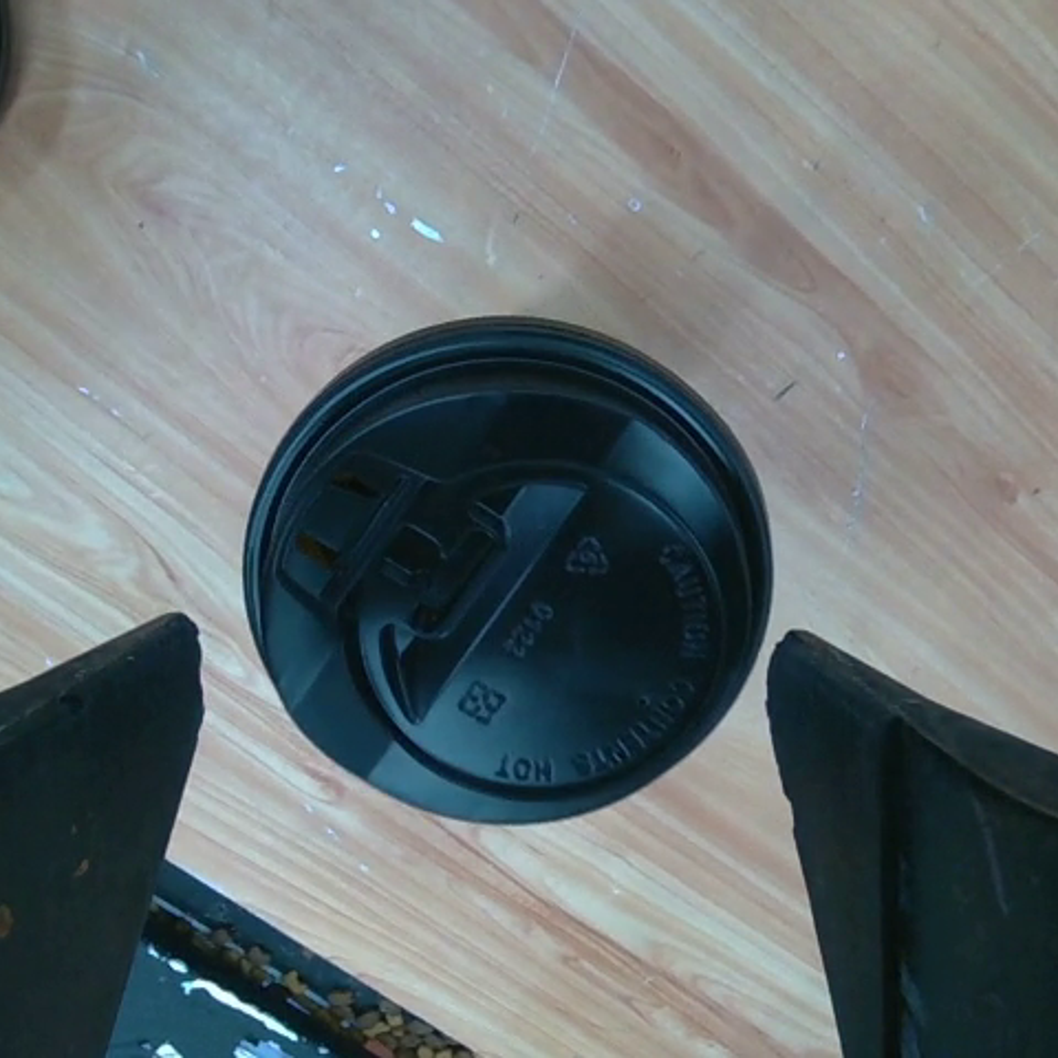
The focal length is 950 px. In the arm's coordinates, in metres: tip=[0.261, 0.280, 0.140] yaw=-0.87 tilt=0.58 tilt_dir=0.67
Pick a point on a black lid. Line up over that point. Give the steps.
Black lid: at (505, 552)
Where the gripper would land: (482, 628)
Offset right in the image ≈ 0.004 m
Offset up in the image ≈ 0.012 m
Image right, in the arm's axes = (cos(yaw), sin(yaw)) = (cos(-0.87), sin(-0.87)) = (0.645, -0.764)
Image up, in the arm's axes = (-sin(yaw), cos(yaw)) = (0.764, 0.645)
Move = offset right × image right + offset up × image up = 0.004 × (0.645, -0.764) + 0.012 × (0.764, 0.645) = (0.012, 0.005) m
Target = tip + move = (0.261, 0.280) + (0.012, 0.005) = (0.273, 0.285) m
Length of the move = √(0.012² + 0.005²) = 0.013 m
Lined up already (within 0.02 m)? 0.013 < 0.02, so yes
